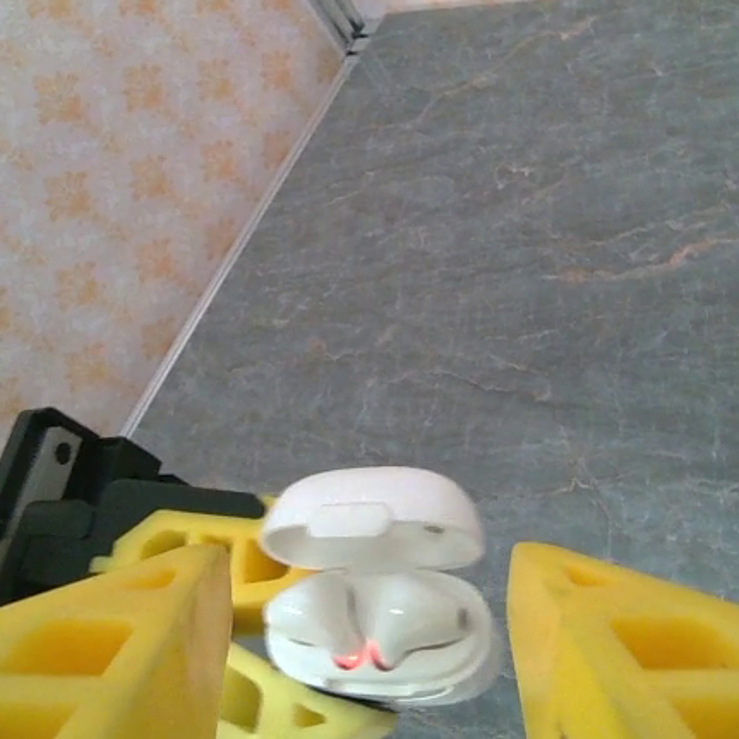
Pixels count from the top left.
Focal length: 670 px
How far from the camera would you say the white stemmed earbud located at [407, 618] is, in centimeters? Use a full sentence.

Measured from the camera, the white stemmed earbud located at [407, 618] is 12.3 cm away.

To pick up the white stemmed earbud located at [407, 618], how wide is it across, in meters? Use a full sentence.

Width-wise, the white stemmed earbud located at [407, 618] comes in at 0.017 m.

